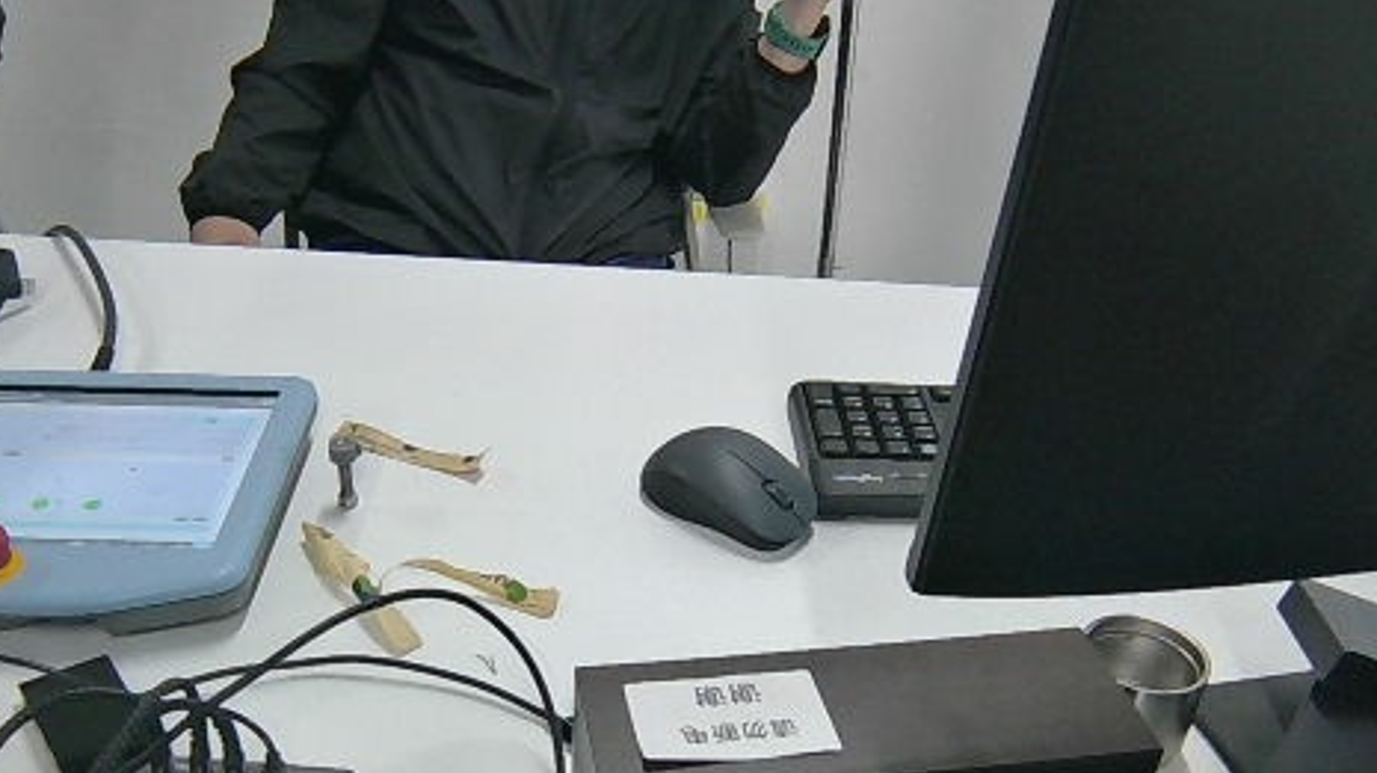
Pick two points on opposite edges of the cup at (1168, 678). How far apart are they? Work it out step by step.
Actual size ≈ 5.6 cm
Edges: (1126, 617), (1195, 716)
Size in the image = √((1195 - 1126)² + (716 - 617)²) = 121 px
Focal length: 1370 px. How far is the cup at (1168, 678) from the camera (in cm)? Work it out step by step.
Depth = focal length · actual size / size in the image = 1370 · 5.6 / 121 = 63.4 cm
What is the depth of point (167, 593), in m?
0.664
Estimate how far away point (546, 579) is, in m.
0.730
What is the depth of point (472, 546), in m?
0.752
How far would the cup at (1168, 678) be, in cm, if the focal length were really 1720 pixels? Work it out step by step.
Depth = focal length · actual size / size in the image = 1720 · 5.6 / 121 = 79.6 cm
